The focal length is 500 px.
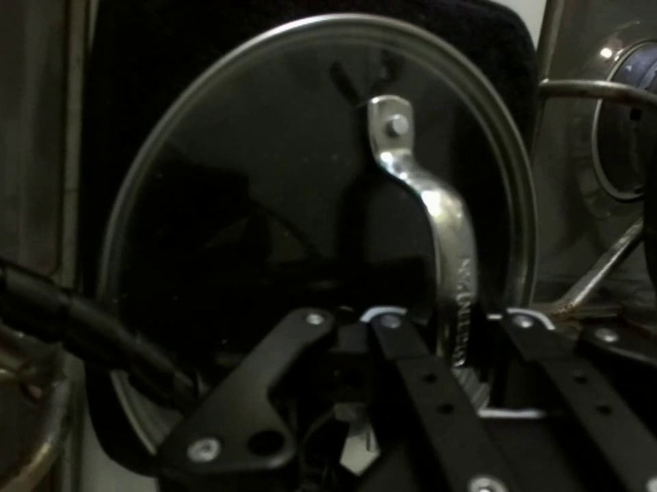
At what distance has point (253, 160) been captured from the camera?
6.37 inches

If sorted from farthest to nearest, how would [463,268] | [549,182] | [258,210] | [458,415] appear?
1. [549,182]
2. [258,210]
3. [463,268]
4. [458,415]

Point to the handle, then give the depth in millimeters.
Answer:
(456, 240), 144 millimeters

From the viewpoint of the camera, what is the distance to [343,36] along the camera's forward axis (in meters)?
0.158

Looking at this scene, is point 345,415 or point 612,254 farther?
point 612,254

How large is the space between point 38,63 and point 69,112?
0.016 meters

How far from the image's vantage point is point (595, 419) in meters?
0.085

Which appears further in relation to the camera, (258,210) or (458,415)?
(258,210)

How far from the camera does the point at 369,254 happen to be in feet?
0.601

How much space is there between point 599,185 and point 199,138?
229 mm

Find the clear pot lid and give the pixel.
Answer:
(300, 204)

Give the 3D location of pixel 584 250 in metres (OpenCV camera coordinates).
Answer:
(0.151, 0.003, 0.289)

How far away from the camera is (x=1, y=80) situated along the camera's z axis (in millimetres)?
142

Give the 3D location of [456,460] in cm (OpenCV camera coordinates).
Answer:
(1.9, 3.1, 7.2)

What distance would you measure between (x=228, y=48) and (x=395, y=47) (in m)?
0.053

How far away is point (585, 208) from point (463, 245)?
17.5 centimetres

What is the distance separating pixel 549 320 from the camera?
13.1 centimetres

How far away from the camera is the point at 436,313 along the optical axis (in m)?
0.145

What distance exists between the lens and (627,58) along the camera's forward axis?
0.849 feet
